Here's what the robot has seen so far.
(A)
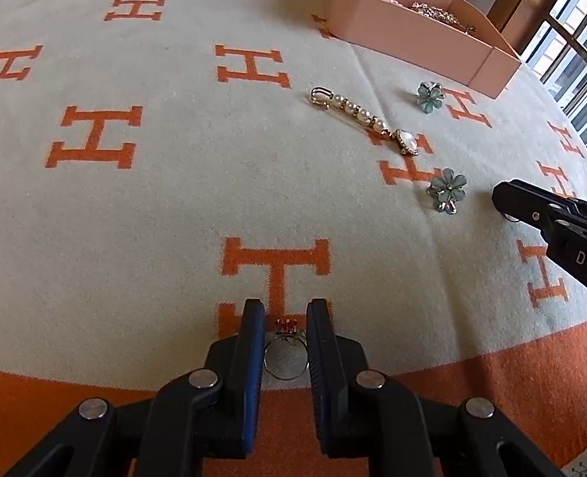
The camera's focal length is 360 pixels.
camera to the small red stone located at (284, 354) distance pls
12.8 centimeters

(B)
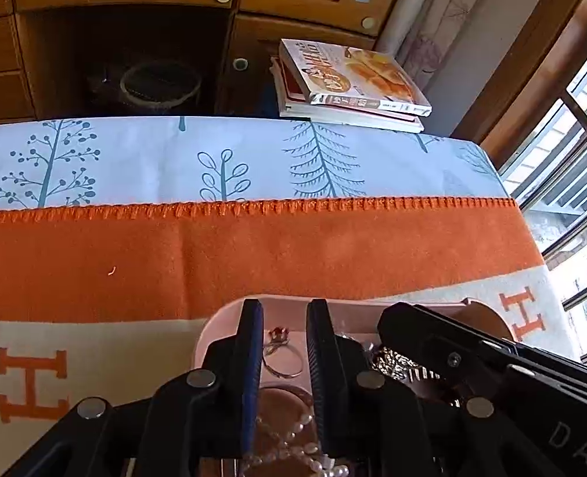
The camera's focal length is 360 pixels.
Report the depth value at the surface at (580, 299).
51.0 centimeters

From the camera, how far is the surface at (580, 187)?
107.8 centimeters

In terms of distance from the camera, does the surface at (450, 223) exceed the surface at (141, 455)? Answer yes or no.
yes

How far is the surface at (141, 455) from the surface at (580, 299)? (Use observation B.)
73.8 centimeters

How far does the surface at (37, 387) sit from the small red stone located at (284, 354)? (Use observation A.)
9.4 centimeters

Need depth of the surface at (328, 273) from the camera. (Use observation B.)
22.3 centimeters

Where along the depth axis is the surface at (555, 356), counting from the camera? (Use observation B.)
11.8 centimeters

